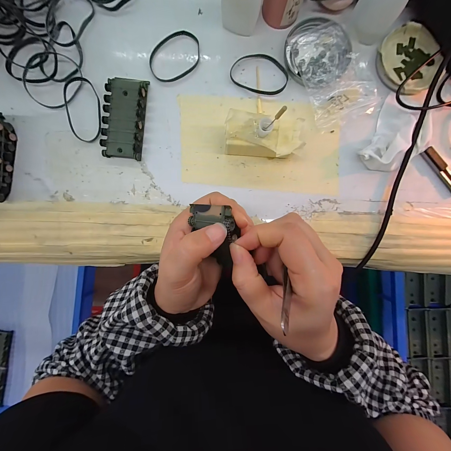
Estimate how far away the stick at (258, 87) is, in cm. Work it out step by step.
Edge pixels: (258, 66), (259, 113)
Actual span ≈ 5.7 cm
Span in pixels = √((259 - 258)² + (113 - 66)²) = 47 px
Focal length ≈ 210 px
Depth = focal length · actual span / span in pixels = 210 · 5.7 / 47 = 25.5 cm
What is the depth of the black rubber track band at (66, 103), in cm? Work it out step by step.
Edge pixels: (75, 76), (90, 143)
Actual span ≈ 8.1 cm
Span in pixels = √((90 - 75)² + (143 - 76)²) = 69 px
Depth = focal length · actual span / span in pixels = 210 · 8.1 / 69 = 24.7 cm
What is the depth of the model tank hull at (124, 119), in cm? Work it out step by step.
Edge pixels: (127, 78), (119, 157)
Actual span ≈ 9.4 cm
Span in pixels = √((127 - 119)² + (157 - 78)²) = 79 px
Depth = focal length · actual span / span in pixels = 210 · 9.4 / 79 = 25.0 cm
